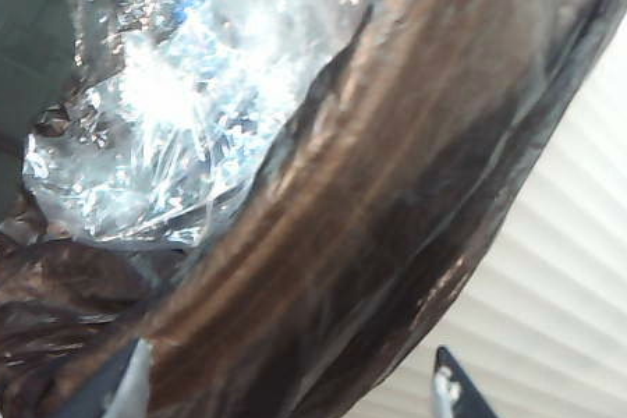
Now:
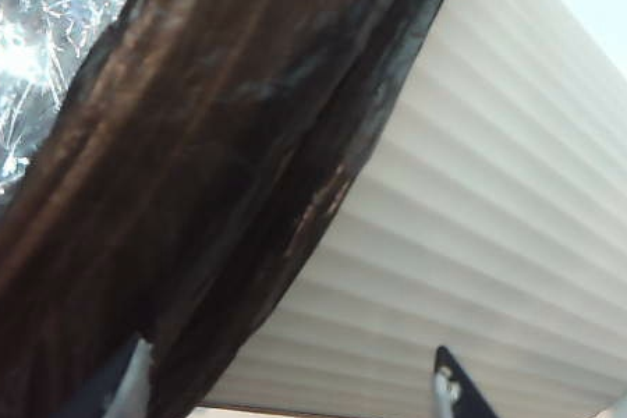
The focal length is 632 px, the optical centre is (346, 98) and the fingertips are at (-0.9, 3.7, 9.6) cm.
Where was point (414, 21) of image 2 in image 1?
[536, 133]
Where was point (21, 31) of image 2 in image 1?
[165, 75]
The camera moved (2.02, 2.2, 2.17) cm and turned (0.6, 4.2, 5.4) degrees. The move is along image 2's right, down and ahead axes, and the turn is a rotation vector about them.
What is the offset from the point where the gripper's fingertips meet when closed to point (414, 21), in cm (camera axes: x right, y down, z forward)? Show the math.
Same point in image 1: (536, 133)
Lens distortion: small
With the camera's turn undone = (536, 133) rotated by (-0.6, -4.2, -5.4) degrees = (489, 123)
Disparity in y = 123 - 21 = 102 px
Pixels from centre = 123 - 98 = 25 px
Depth = (focal length · move down - pixels from centre · move ahead) / disparity = (632 · 2.2 - 25 · 2.17) / 102 = (1390.4 - 54.25) / 102 = 1336.15 / 102 = 13.1 cm
Right of the camera = (x - centre x) · depth / focal length = (414 - 346) · 13.1 / 632 = 1.4 cm
Down from the camera = (y - centre y) · depth / focal length = (21 - 98) · 13.1 / 632 = -1.6 cm
Offset = (right, down, depth) - fingertips = (1.4, -1.6, 13.1) - (-0.9, 3.7, 9.6) = (2.3, -5.3, 3.5) cm
Between the fingers? no
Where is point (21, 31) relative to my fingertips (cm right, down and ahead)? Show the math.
Same point in image 1: (165, 75)
Lens distortion: small
With the camera's turn undone = (165, 75) rotated by (-0.6, -4.2, -5.4) degrees = (113, 101)
Disparity in x = 113 - 21 = 92 px
Pixels from centre = 113 - 346 = -233 px
Depth = (focal length · move right - pixels from centre · move ahead) / disparity = (632 · 2.02 - (-233) · 2.17) / 92 = (1276.64 - (-505.61)) / 92 = 1782.25 / 92 = 19.4 cm
Right of the camera = (x - centre x) · depth / focal length = (21 - 346) · 19.4 / 632 = -10.0 cm
Down from the camera = (y - centre y) · depth / focal length = (31 - 98) · 19.4 / 632 = -2.1 cm
Offset = (right, down, depth) - fingertips = (-10.0, -2.1, 19.4) - (-0.9, 3.7, 9.6) = (-9.1, -5.8, 9.8) cm
Between the fingers? no
